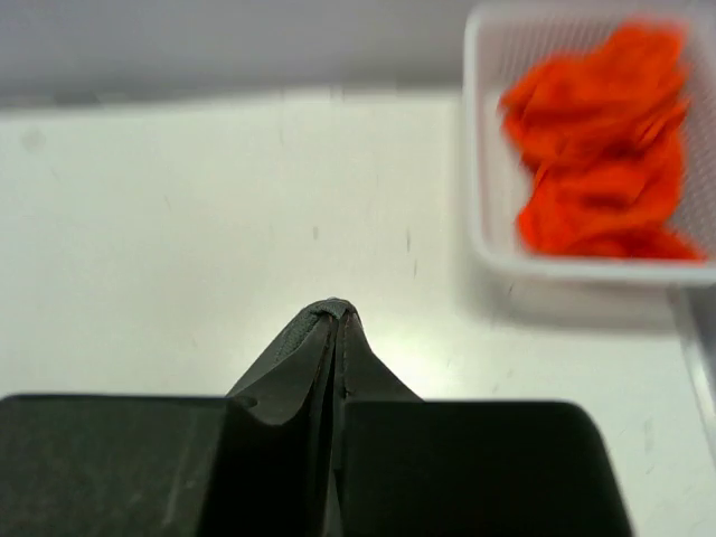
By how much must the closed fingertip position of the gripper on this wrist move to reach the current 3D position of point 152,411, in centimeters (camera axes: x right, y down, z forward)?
(-0.9, -0.6, -11.6)

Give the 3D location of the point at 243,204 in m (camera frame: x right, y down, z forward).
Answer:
(-0.146, -0.090, 0.556)

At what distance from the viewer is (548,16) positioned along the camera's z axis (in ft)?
1.66

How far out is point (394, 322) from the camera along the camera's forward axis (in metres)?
0.47

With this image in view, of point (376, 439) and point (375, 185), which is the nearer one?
point (376, 439)

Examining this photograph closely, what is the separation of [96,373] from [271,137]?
1.189ft

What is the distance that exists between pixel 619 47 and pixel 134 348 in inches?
24.36

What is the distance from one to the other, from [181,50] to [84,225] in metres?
0.27

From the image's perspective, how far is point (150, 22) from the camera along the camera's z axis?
1.832ft

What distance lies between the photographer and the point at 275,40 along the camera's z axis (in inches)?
22.67

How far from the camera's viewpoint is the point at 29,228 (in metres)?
0.57

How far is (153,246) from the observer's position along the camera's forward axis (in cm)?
54.3

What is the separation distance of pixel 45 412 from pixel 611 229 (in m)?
0.47

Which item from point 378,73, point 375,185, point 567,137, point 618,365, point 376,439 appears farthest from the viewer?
point 378,73

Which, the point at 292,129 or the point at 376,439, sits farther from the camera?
the point at 292,129

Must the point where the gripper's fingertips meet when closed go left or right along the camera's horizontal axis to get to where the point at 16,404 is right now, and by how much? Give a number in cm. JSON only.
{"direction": "left", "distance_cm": 2.0}

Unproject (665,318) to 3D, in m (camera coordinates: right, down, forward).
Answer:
(0.316, 0.044, 0.446)

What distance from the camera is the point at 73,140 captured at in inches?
24.91

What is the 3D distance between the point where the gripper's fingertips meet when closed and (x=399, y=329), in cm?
32.7

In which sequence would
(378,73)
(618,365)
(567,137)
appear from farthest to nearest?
1. (378,73)
2. (567,137)
3. (618,365)

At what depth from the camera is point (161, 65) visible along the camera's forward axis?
619mm

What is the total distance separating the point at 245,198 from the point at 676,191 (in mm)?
491

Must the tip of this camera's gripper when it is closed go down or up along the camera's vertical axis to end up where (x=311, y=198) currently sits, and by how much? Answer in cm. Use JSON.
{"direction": "up", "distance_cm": 11.3}

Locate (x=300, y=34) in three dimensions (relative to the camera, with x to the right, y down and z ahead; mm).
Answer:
(-75, -314, 566)

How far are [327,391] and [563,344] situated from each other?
1.389 ft

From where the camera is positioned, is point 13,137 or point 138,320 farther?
point 13,137

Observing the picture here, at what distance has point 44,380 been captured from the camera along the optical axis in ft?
1.59
